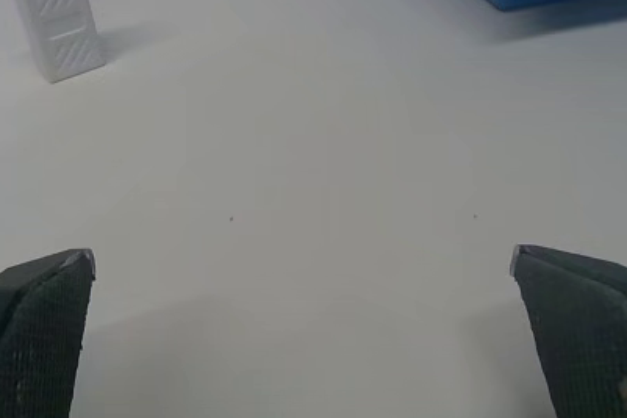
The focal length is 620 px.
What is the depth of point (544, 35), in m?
0.200
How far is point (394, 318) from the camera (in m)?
0.118
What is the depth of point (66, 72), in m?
0.203
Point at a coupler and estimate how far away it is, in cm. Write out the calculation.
Pixel: (50, 16)
Opposite edges: (22, 24), (89, 4)
Size in pixels = sqrt((89 - 22)^2 + (24 - 4)^2) = 70 px
Physical size ≈ 2.2 cm
Depth = focal length * physical size / size in pixels = 620 * 2.2 / 70 = 19.5 cm
